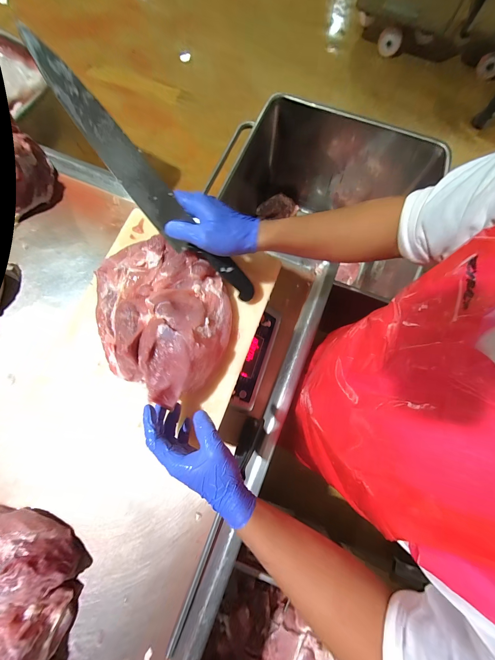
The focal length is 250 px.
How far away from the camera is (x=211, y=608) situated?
0.427 m

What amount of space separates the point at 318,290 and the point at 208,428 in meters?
0.406

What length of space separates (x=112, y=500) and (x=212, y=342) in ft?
1.286

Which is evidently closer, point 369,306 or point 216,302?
point 216,302

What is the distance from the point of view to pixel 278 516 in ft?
1.010

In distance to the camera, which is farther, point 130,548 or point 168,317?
point 130,548

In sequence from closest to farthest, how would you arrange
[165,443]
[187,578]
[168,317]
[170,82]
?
[165,443] < [168,317] < [187,578] < [170,82]

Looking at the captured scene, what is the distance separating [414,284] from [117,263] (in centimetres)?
40.2

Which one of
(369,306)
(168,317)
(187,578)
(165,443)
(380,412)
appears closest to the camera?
(380,412)

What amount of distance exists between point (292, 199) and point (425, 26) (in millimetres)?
1726

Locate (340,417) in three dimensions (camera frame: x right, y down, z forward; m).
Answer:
(0.106, 0.100, 0.287)

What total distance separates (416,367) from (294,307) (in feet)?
1.298

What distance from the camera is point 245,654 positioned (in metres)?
0.744

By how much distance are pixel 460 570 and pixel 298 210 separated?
1386mm

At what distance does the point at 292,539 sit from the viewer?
11.46 inches

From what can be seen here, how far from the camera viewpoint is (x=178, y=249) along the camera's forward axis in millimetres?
370

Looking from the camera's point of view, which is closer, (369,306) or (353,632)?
(353,632)

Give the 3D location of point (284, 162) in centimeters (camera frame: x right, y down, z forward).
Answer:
(18.0, -80.8, 121.4)

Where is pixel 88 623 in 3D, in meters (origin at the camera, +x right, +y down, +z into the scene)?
(-0.277, 0.510, 0.438)

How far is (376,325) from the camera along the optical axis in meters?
0.307

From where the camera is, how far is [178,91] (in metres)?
1.787

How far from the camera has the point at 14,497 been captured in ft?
1.572

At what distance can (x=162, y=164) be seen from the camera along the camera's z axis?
63.62 inches
